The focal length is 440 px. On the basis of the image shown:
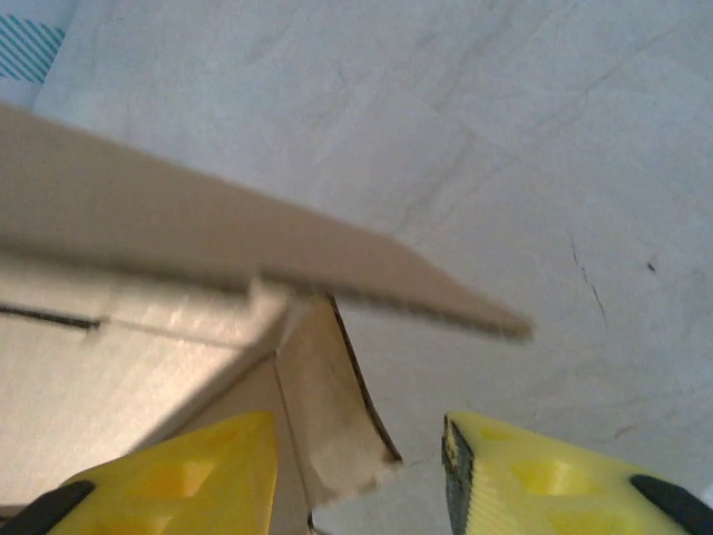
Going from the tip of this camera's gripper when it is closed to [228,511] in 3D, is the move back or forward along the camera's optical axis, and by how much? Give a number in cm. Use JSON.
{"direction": "back", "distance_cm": 3.0}

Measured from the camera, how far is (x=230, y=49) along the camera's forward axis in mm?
297

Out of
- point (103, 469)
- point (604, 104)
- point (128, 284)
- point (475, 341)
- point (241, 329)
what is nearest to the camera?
point (103, 469)

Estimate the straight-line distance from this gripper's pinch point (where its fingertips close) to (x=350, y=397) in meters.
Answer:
0.008

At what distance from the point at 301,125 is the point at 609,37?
0.166 m

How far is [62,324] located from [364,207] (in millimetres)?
172

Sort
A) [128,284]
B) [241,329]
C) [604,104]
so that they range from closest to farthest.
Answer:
1. [128,284]
2. [241,329]
3. [604,104]

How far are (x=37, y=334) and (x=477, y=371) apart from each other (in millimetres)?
191

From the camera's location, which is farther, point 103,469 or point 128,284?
point 128,284

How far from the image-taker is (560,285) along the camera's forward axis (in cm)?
19.7

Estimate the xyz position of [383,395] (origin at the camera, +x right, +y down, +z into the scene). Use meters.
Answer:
(0.020, 0.077, 0.267)

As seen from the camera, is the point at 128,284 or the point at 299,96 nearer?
the point at 128,284

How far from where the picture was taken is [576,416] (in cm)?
20.1

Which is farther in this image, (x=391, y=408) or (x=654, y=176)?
(x=391, y=408)

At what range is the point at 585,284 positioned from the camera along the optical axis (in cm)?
19.1

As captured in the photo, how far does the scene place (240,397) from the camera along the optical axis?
5.67 inches

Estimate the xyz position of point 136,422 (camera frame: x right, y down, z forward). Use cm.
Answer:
(-8.1, 5.8, 16.5)

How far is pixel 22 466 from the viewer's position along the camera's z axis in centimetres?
18.1

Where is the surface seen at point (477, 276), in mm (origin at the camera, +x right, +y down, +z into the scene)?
(63, 4, 219)

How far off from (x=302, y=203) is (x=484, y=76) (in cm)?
13.1

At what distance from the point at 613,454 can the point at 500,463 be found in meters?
0.166

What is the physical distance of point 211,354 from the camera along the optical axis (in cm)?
13.2

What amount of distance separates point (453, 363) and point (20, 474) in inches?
8.12

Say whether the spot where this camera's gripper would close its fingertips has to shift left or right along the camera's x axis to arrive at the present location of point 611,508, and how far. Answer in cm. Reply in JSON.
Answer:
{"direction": "right", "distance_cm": 3.3}

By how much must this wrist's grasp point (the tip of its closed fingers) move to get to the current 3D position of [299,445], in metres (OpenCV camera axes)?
(-0.015, 0.011, 0.021)

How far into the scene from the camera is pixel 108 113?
404 mm

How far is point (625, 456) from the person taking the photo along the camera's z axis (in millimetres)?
192
